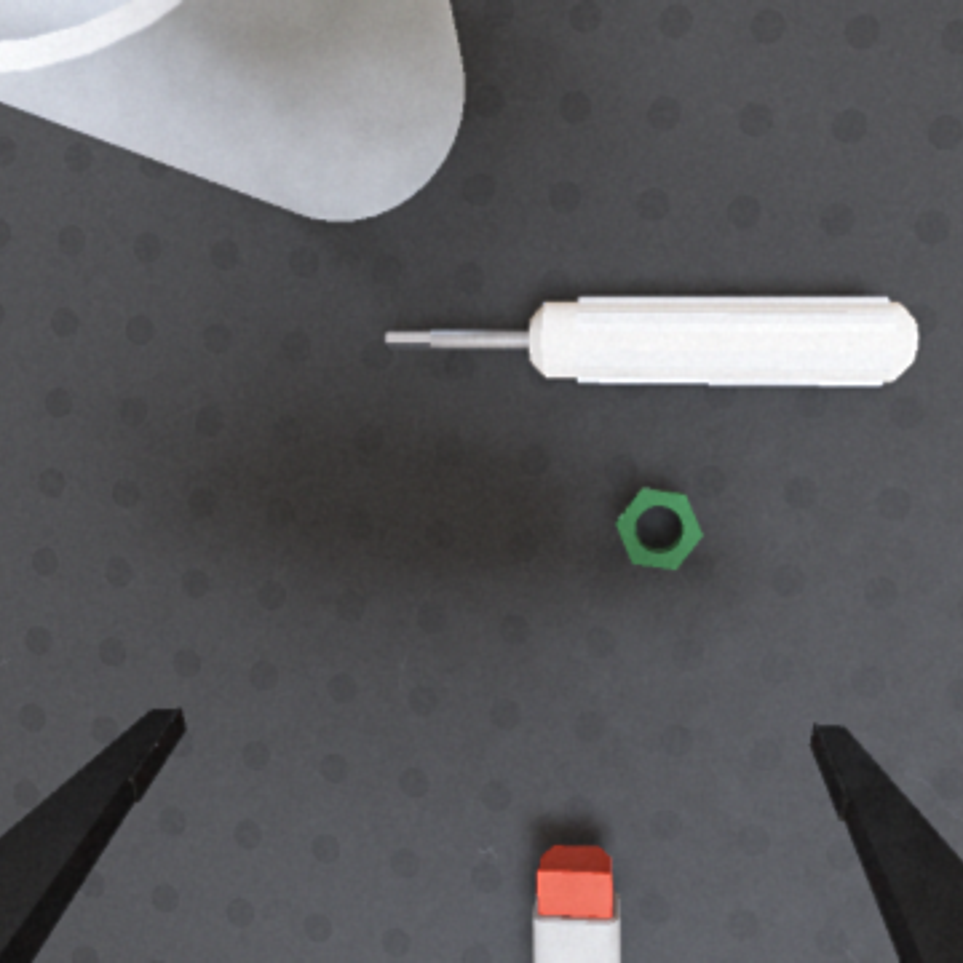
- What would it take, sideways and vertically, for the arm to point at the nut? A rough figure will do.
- right: 0.03 meters / up: 0.00 meters
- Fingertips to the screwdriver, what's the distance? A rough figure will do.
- 0.08 meters
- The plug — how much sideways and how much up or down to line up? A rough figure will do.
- right: 0.01 meters / down: 0.07 meters
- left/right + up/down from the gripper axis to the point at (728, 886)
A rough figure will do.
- right: 0.05 meters / down: 0.07 meters
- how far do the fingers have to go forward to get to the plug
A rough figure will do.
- 0.02 meters
